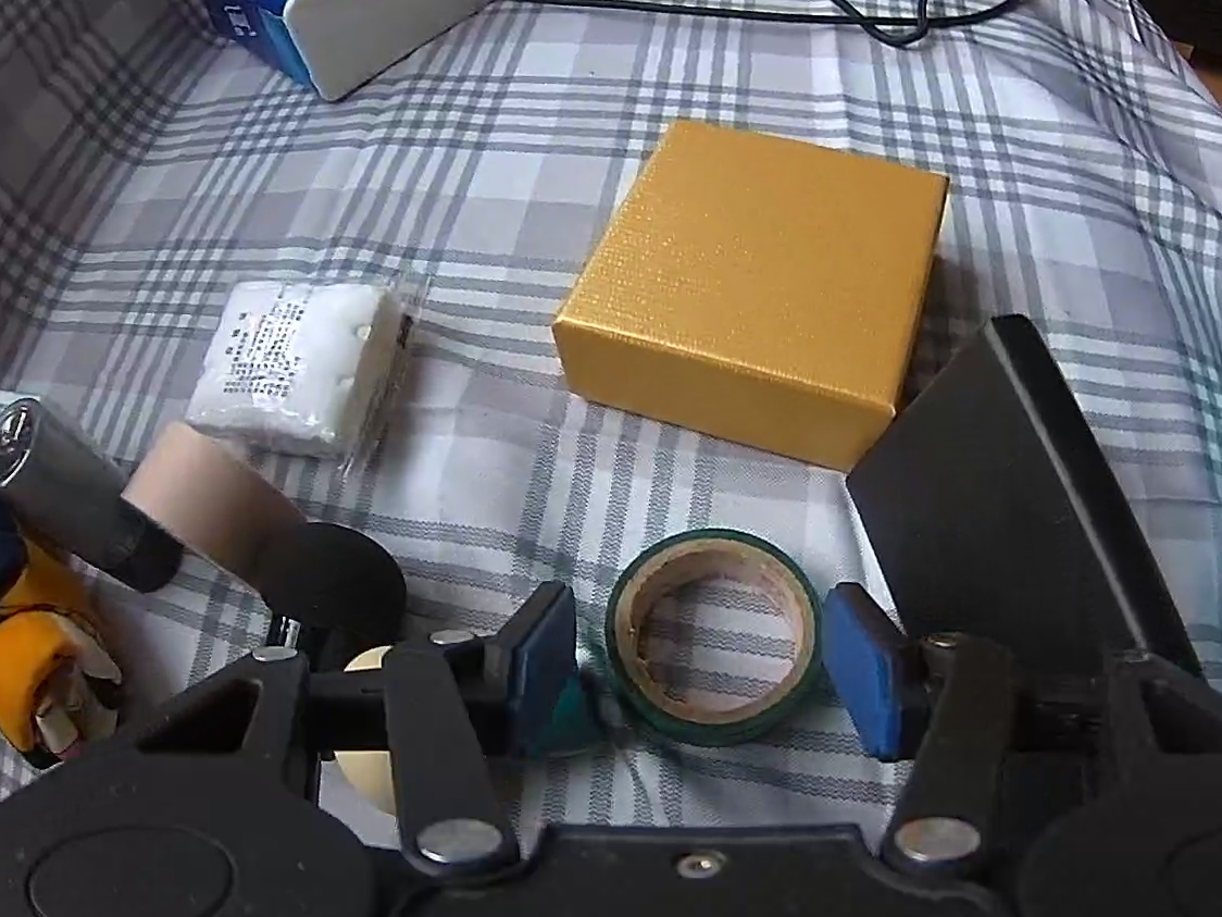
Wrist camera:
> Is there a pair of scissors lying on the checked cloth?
No, there isn't.
> check: width of the gold box at (756, 286) < 3.8 cm?
nope
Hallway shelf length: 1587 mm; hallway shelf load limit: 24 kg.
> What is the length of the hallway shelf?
1587 mm
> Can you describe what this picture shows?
A black gripper with blue pads reaches toward a green roll of tape on a plaid cloth, with a gold box, a black object, a small white plastic-wrapped packet and other small items around it.
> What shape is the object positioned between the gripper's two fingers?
It is round, like a ring with an open centre.
